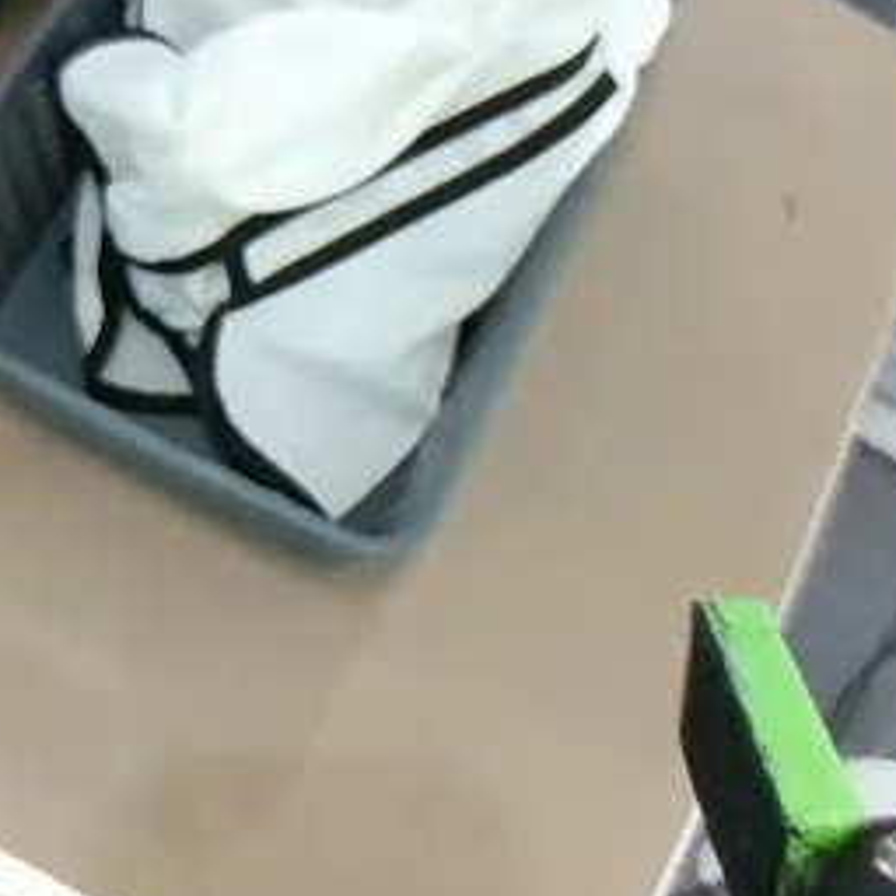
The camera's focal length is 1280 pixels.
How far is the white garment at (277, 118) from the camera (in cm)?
50.3
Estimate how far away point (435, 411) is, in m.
0.55
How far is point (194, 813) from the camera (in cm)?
51.3
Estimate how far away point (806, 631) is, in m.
1.54
